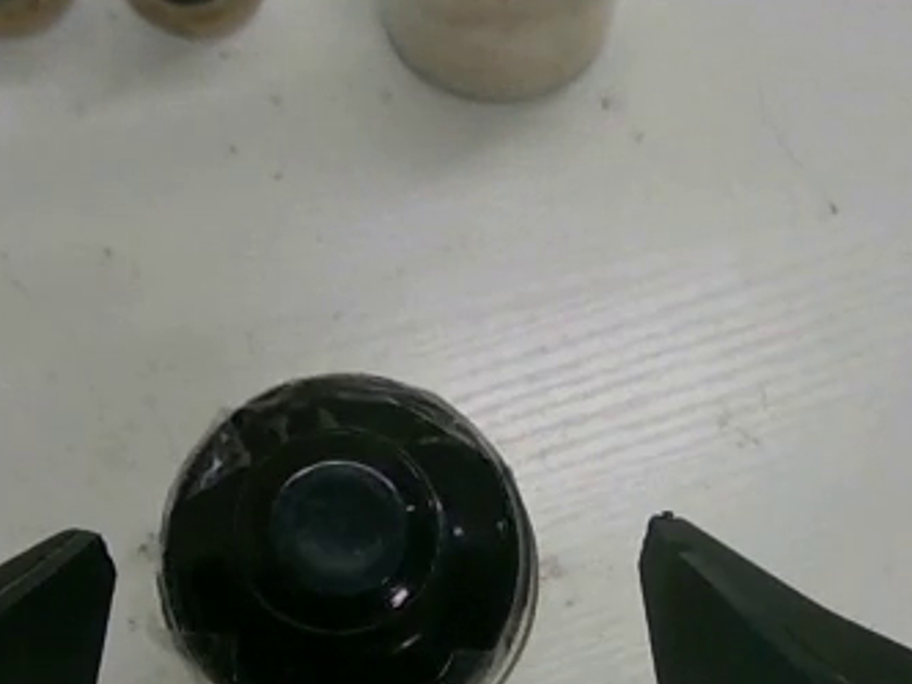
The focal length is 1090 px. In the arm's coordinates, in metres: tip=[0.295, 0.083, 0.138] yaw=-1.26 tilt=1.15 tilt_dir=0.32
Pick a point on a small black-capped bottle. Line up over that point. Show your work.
Small black-capped bottle: pixel (352, 559)
Going straight down, the gripper lands at: (372, 550)
Error right in the image ≈ -0.001 m
Error up in the image ≈ -0.004 m
Image right, in the arm's axes = (cos(yaw), sin(yaw)) = (cos(-1.26), sin(-1.26)) = (0.306, -0.952)
Image up, in the arm's axes = (-sin(yaw), cos(yaw)) = (0.952, 0.306)
Move = error right · image right + error up · image up = -0.001 · (0.306, -0.952) + (-0.004) · (0.952, 0.306) = (-0.004, 0.000) m
New position = tip + move = (0.295, 0.083) + (-0.004, 0.000) = (0.291, 0.083) m
Length of the move = √((-0.004)² + 0.000²) = 0.004 m
Lined up before moving (within 0.02 m)? 0.004 < 0.02, so yes
